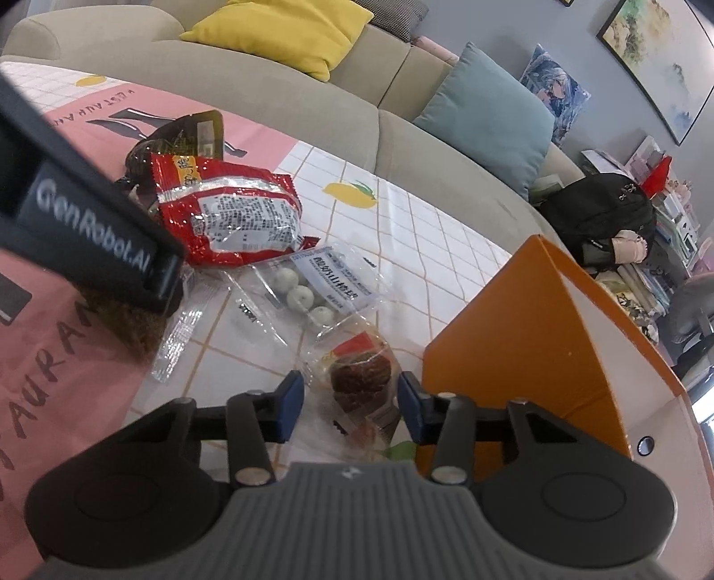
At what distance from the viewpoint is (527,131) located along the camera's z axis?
2.974 ft

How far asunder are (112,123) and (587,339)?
1.369 ft

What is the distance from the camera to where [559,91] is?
947 millimetres

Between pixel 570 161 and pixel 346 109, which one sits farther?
pixel 570 161

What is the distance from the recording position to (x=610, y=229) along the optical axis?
0.787 m

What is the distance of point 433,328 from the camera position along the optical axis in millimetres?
261

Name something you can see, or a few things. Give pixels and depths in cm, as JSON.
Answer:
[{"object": "dark packet", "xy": [178, 138], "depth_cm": 20.7}, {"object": "teal cushion", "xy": [486, 106], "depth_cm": 87.3}, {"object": "yellow cushion", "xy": [277, 31], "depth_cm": 66.2}, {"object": "red packet", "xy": [232, 214], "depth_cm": 18.2}, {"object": "orange bin", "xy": [527, 338], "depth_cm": 13.6}, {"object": "dark brown cake", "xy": [359, 379], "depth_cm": 14.3}]

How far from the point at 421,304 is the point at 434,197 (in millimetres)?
303

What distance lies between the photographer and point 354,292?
0.721ft

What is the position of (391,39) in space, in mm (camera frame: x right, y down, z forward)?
(134, -888, 877)

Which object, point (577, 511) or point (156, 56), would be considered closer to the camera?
point (577, 511)

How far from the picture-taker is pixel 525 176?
940 mm

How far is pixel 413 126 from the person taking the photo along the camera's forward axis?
85.6 cm

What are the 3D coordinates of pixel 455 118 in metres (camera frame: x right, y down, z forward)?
(0.320, -0.558, 0.884)

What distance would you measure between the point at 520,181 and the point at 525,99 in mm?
318

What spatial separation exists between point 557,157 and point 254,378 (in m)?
1.357

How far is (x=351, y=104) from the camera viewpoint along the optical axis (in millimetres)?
708

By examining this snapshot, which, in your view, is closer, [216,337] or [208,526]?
[208,526]
